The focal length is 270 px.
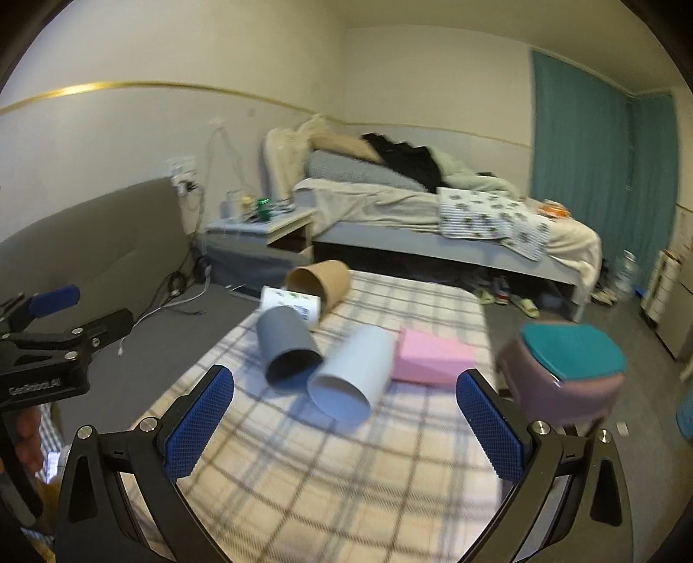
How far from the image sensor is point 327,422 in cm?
26.1

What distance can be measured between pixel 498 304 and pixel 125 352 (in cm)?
184.1

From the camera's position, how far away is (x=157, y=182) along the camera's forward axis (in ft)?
2.478

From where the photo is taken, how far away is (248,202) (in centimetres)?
135.6

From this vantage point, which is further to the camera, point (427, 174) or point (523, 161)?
point (523, 161)

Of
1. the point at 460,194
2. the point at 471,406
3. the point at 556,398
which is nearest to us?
the point at 471,406

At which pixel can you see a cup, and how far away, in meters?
(350, 379), 0.234 meters

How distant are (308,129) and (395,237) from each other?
1.143 meters

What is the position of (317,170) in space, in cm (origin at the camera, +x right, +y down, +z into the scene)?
(-19.0, -80.5, 165.5)

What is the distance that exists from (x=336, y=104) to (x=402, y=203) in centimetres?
171.3

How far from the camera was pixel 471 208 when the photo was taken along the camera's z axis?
128.9cm

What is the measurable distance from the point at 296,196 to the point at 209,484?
1608 mm

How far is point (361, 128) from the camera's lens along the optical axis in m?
2.572

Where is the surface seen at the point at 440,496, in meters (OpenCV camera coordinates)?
(0.086, 0.187, 0.179)

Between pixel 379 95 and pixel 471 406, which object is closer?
pixel 471 406

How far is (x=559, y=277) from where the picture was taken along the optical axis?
3.938 ft

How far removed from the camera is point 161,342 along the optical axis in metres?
0.634

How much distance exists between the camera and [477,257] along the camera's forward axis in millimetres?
1348
